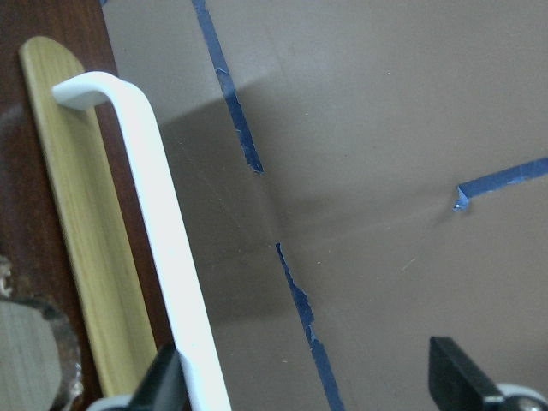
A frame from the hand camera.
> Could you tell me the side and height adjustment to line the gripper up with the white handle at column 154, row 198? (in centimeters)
Left by 5.4 cm, up by 6.3 cm
